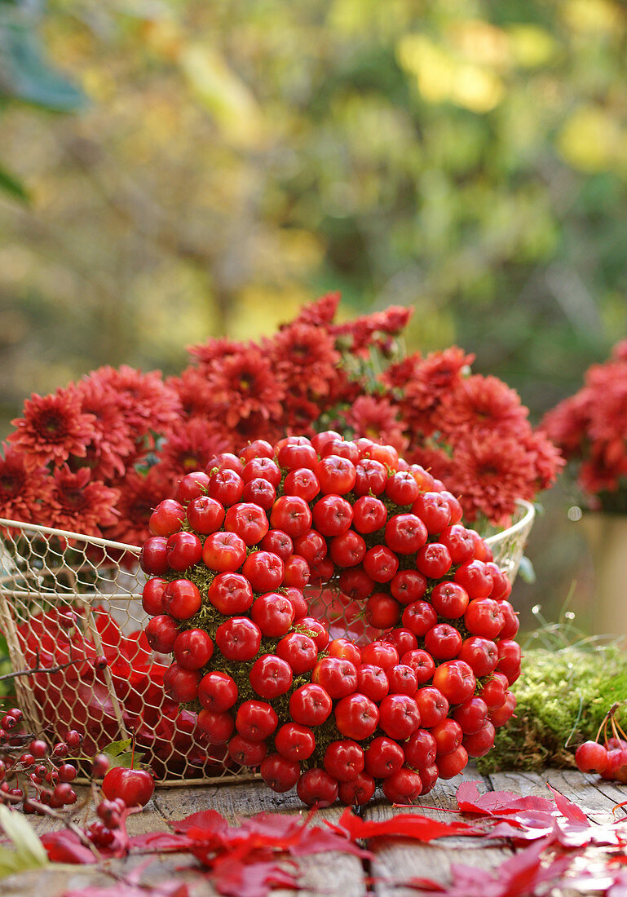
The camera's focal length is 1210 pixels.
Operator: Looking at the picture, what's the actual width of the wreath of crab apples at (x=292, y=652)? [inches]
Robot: 9.7in
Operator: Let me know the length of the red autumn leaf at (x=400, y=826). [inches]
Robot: 3.5in
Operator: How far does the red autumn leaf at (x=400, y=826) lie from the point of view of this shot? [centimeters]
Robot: 67.7cm
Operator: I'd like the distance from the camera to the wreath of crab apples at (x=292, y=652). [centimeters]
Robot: 70.9cm
